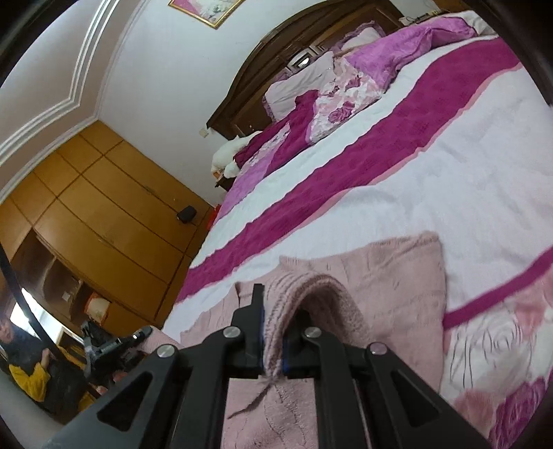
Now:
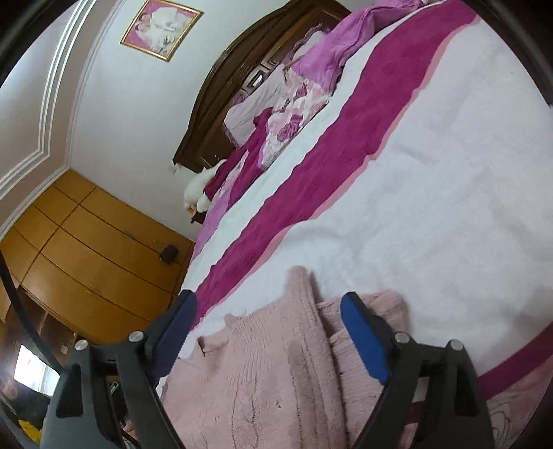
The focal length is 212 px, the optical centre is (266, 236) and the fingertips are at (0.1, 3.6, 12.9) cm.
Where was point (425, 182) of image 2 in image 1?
[458, 172]
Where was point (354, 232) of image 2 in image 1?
[406, 197]
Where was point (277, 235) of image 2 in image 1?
[335, 196]
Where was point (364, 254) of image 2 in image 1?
[413, 211]
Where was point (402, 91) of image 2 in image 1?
[449, 107]
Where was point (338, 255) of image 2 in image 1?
[392, 211]
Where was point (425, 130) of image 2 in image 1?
[462, 139]
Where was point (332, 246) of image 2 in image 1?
[387, 206]
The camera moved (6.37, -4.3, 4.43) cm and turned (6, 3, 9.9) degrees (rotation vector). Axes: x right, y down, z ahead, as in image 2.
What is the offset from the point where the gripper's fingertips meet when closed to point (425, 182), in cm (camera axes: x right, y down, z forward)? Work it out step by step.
In image 1: (458, 172)
Lens distortion: too large to triangulate
Estimated depth ≈ 11.2 cm
Right of the camera ≈ 11.0 cm
Down from the camera ≈ -3.7 cm
Offset = (right, down, depth) - fingertips = (11.0, -3.7, 11.2) - (0.1, 3.6, 12.9) = (10.9, -7.3, -1.7) cm
Would closing now pinch that exact spot? no
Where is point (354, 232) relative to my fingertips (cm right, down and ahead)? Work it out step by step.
In image 1: (406, 197)
Lens distortion: too large to triangulate
Estimated depth ≈ 15.7 cm
Right of the camera ≈ 6.9 cm
Down from the camera ≈ -0.3 cm
Offset = (right, down, depth) - fingertips = (6.9, -0.3, 15.7) - (0.1, 3.6, 12.9) = (6.8, -3.9, 2.8) cm
Would closing now pinch that exact spot? no
